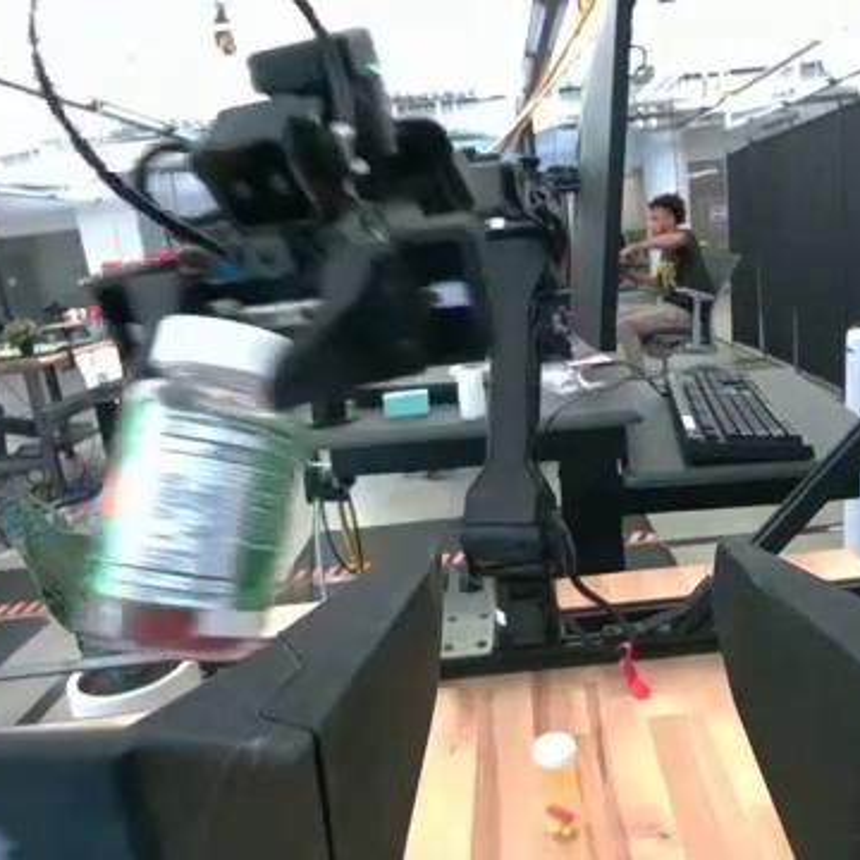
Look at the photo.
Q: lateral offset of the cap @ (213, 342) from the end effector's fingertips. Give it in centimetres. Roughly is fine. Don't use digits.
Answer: Eleven centimetres left
